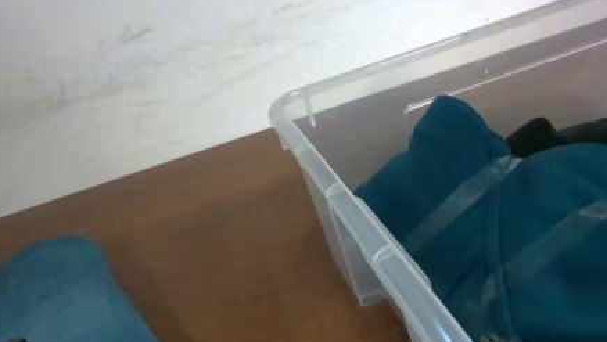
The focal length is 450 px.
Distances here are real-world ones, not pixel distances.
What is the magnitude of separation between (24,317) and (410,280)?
0.283 meters

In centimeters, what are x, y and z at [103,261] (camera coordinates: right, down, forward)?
(-17.4, 7.8, 37.1)

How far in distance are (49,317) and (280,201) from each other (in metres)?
0.238

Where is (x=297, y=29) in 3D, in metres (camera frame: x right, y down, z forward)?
(-0.010, -0.179, 0.588)

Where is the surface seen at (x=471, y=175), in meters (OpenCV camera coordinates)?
(0.100, 0.003, 0.280)

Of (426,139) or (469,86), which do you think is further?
(469,86)

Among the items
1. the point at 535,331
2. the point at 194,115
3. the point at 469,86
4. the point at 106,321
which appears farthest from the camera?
the point at 194,115

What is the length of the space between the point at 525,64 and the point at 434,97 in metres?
0.072

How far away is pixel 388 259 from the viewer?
167mm

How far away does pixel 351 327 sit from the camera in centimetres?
30.1

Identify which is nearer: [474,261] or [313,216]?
[474,261]

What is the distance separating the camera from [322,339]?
0.297 meters

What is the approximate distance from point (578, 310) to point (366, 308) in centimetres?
13.9

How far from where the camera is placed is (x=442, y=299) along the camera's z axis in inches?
9.46

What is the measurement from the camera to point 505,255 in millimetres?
236

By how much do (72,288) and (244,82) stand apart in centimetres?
36.0

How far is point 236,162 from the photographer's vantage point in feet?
1.836

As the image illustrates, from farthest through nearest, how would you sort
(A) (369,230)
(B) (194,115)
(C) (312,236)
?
(B) (194,115), (C) (312,236), (A) (369,230)

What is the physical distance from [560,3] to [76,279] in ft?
1.325

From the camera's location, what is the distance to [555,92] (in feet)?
1.220

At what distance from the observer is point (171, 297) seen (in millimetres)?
366

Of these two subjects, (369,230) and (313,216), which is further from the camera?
(313,216)

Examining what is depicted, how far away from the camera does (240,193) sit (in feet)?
1.616
